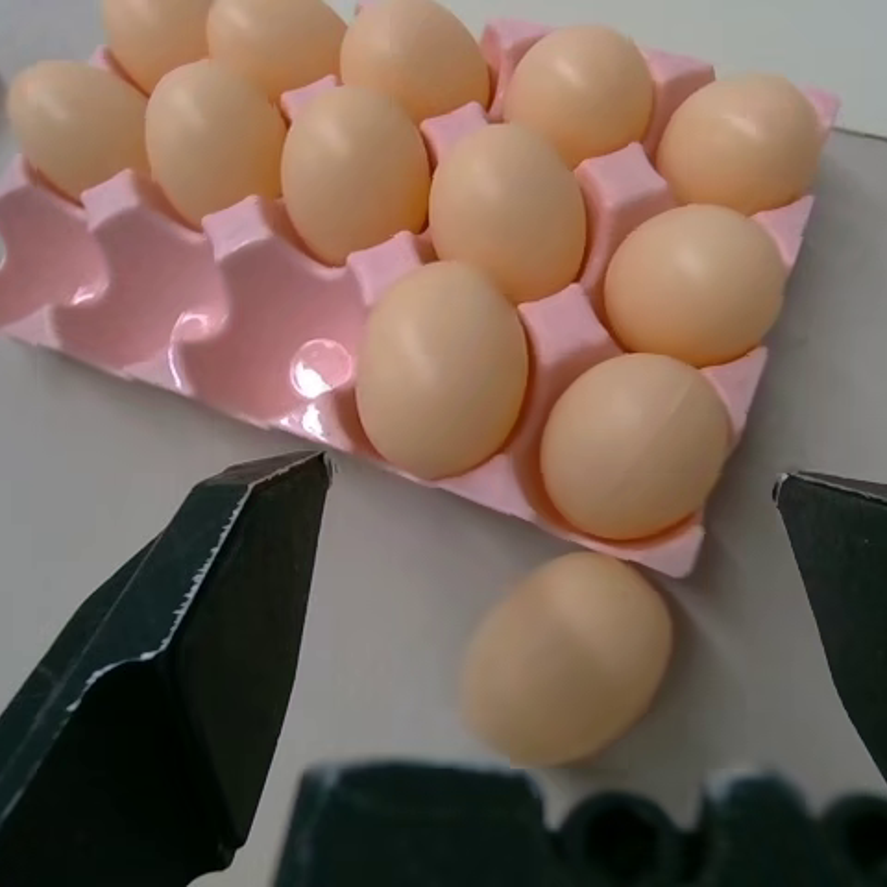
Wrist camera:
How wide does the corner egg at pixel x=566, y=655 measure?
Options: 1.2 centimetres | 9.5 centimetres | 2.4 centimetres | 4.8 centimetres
4.8 centimetres
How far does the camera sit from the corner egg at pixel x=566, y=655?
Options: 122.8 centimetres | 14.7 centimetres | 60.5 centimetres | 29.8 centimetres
14.7 centimetres
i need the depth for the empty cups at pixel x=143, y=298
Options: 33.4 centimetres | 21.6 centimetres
21.6 centimetres
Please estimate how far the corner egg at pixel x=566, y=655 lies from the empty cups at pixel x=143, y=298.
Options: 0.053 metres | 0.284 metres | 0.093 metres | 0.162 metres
0.162 metres
